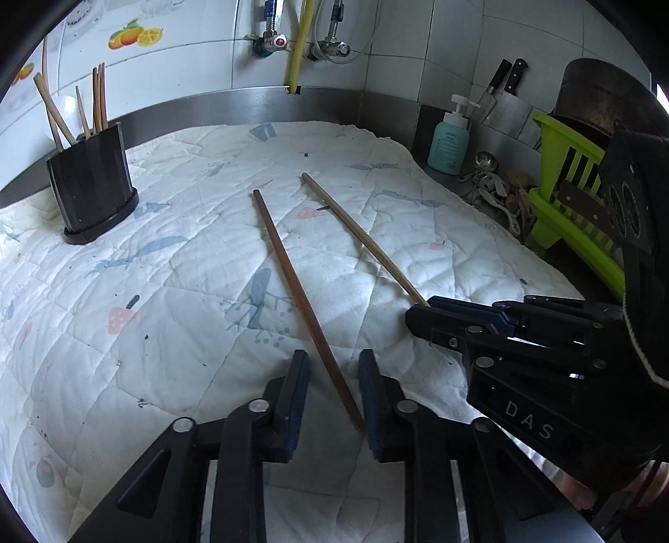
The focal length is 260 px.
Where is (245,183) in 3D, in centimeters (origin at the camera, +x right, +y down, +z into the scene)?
(-10.5, -12.6, 27.1)

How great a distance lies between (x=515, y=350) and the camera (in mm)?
77

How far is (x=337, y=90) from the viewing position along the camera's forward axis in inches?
17.27

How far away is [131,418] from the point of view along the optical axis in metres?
0.087

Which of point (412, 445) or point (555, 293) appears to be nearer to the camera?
point (412, 445)

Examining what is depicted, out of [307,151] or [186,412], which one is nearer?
[186,412]

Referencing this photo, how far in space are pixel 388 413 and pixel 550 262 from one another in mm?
347

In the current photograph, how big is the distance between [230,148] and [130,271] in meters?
0.302

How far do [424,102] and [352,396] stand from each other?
0.578 m

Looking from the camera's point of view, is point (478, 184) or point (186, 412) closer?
point (186, 412)

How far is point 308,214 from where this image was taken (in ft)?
0.739

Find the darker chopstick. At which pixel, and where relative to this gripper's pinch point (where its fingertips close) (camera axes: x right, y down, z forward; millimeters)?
(301, 293), offset (-20, -33, 22)

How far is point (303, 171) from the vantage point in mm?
306

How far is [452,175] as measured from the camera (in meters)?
0.427

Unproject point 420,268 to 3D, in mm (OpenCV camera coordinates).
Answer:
(64, -17, 187)

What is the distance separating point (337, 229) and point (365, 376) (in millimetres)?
139

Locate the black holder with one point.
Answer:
(93, 176)

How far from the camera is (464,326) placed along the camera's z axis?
0.112 m

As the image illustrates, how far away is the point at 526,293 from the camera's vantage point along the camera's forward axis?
0.616 ft
